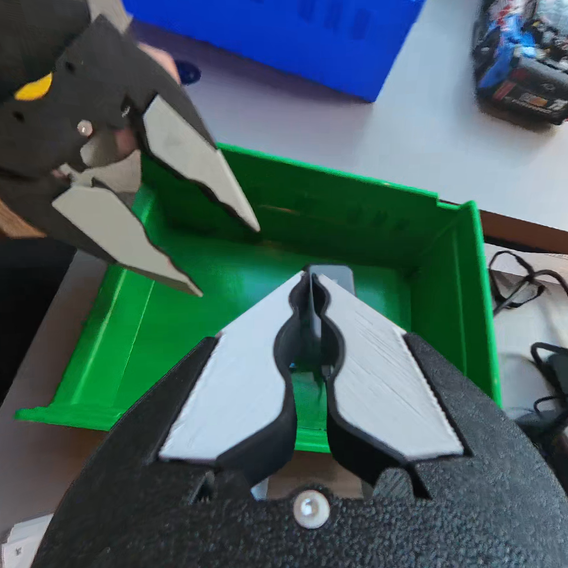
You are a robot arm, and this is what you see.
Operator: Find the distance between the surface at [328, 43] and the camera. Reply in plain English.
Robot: 31cm or so.
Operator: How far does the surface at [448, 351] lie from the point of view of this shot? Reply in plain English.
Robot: Looks like 25cm.
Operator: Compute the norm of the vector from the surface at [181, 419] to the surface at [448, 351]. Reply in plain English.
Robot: 24cm or so.
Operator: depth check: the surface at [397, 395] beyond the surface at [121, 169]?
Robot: Nope
